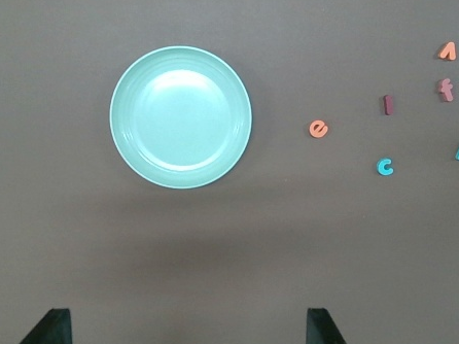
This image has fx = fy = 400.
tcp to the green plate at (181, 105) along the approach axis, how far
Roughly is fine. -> about 42 cm
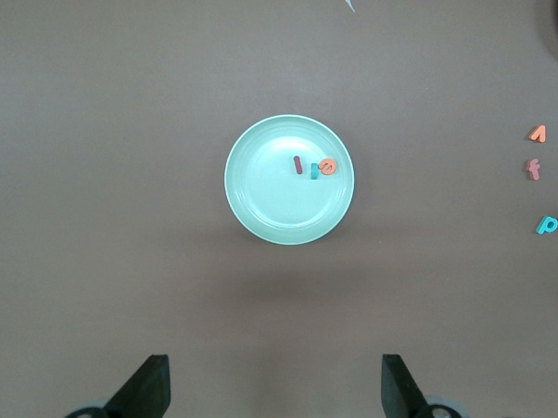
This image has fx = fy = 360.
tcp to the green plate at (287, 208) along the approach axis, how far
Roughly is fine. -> about 41 cm
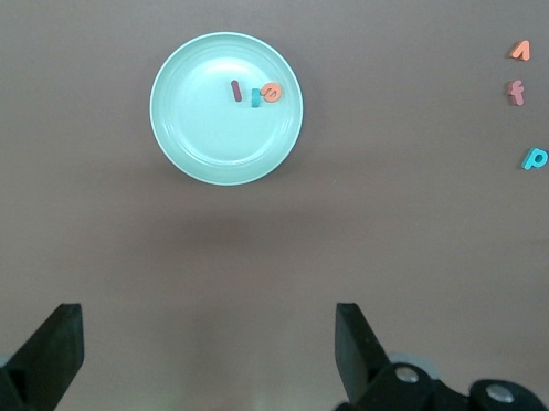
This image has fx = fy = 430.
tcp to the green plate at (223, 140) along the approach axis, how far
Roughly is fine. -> about 42 cm
